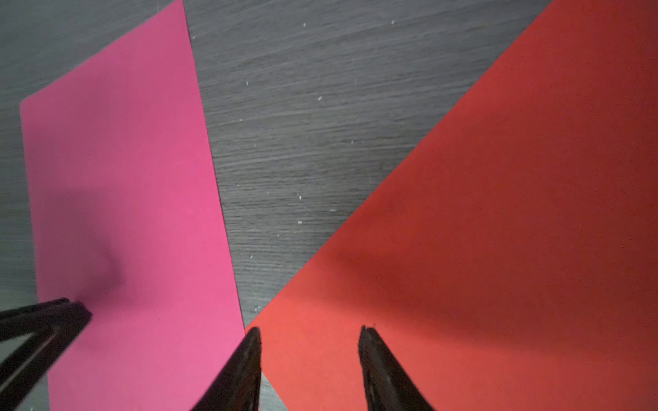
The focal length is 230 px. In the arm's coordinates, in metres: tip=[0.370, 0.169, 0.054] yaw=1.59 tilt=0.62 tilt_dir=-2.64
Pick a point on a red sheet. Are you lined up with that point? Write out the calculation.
Red sheet: at (498, 213)
Where the gripper would land if lowered straight down: (340, 308)
Gap right in the picture ≈ 0.079 m
Gap up in the picture ≈ 0.049 m
Picture right, in the arm's axes = (cos(yaw), sin(yaw)) = (cos(1.59), sin(1.59)) = (-0.019, 1.000)
Picture up, in the arm's axes = (-sin(yaw), cos(yaw)) = (-1.000, -0.019)
Move = gap right * picture right + gap up * picture up = 0.079 * (-0.019, 1.000) + 0.049 * (-1.000, -0.019) = (-0.051, 0.078) m
Target = tip + move = (0.370, 0.169) + (-0.051, 0.078) = (0.319, 0.247) m
Distance to move = sqrt((-0.051)^2 + 0.078^2) = 0.093 m
Lined up (within 0.02 m)? 0.093 >= 0.02, so no
